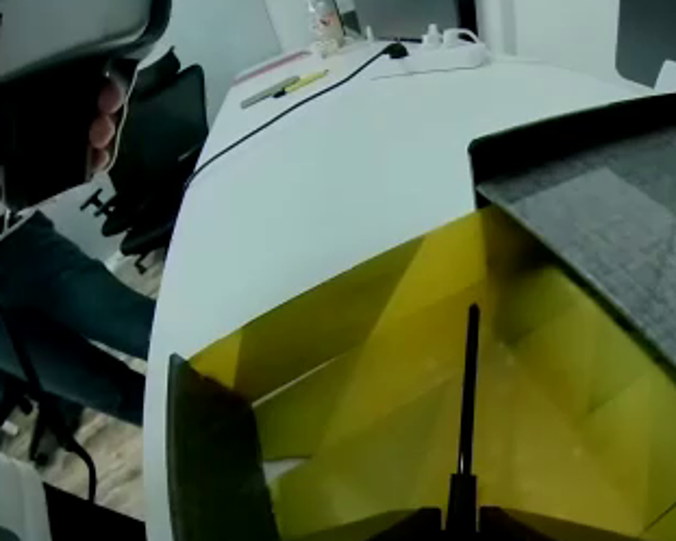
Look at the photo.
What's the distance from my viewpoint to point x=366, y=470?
12.3 cm.
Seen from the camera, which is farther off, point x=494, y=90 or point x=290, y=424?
Point x=494, y=90.
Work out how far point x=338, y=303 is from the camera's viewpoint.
15.3 cm.
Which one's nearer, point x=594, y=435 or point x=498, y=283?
Point x=594, y=435.
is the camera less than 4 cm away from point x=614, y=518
No.
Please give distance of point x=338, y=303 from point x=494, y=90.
41.6 cm.
